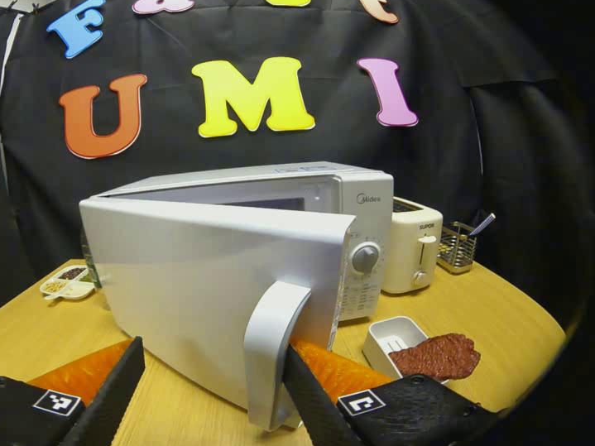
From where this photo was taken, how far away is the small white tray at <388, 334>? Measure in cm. Around 33.6 cm
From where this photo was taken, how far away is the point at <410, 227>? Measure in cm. Around 40.9 cm
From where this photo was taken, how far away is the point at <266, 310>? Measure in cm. Around 12.3 cm
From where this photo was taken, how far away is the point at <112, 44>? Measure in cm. Around 50.3 cm
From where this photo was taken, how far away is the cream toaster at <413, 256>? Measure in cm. Around 42.3 cm
